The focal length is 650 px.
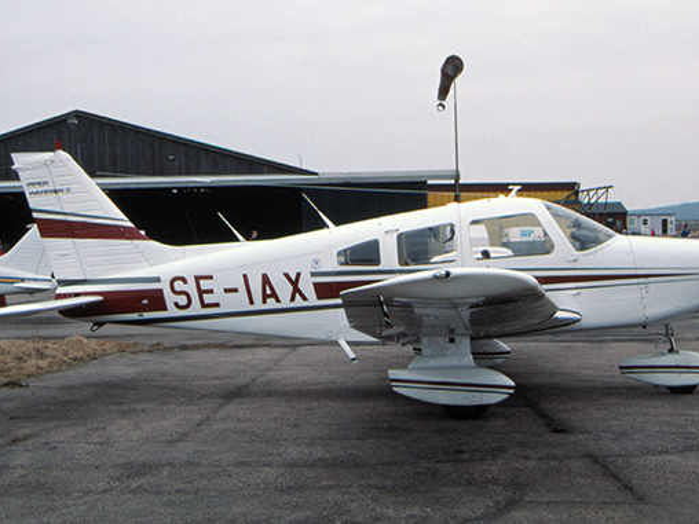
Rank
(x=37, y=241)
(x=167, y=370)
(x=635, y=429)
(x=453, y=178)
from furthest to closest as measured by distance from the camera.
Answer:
1. (x=453, y=178)
2. (x=37, y=241)
3. (x=167, y=370)
4. (x=635, y=429)

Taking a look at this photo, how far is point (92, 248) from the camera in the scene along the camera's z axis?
7.05m

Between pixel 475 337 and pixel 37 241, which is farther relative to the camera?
pixel 37 241

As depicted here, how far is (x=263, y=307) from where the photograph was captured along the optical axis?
6.60 m

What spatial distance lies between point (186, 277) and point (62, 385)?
7.13 ft

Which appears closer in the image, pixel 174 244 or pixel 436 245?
pixel 436 245

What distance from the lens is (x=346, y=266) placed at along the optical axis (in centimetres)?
644

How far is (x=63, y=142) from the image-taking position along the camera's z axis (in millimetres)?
25601

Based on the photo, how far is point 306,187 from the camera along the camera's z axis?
73.0ft

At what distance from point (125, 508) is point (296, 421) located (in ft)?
6.73

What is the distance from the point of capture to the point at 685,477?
13.5ft

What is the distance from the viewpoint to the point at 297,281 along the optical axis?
652 cm

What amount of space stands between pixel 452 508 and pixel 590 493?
0.88 m

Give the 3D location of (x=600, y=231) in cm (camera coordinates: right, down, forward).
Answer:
(252, -30, 644)

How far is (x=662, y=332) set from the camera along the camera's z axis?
10.5m

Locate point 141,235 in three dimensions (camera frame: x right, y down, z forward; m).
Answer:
(-2.34, -0.29, 7.28)

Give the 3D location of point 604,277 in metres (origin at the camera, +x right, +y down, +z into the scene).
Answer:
(2.46, 0.15, 6.20)

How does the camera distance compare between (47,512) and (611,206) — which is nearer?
(47,512)

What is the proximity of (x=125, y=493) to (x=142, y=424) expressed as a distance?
1.70m

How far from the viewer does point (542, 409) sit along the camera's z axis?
19.5ft

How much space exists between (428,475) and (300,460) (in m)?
0.96

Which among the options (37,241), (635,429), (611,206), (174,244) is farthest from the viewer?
(611,206)

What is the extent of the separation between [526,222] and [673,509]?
3187 mm
